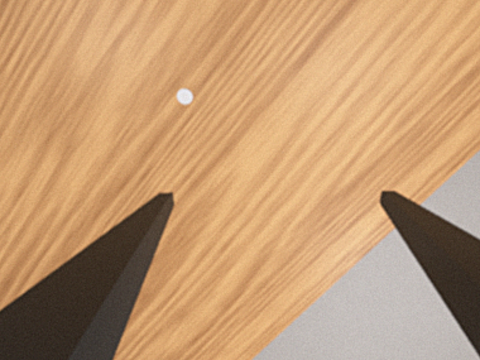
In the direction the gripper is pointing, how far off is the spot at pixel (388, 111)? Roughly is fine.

29 cm

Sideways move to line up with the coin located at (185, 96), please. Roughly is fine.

9 cm left

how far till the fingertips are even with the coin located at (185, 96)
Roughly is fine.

27 cm

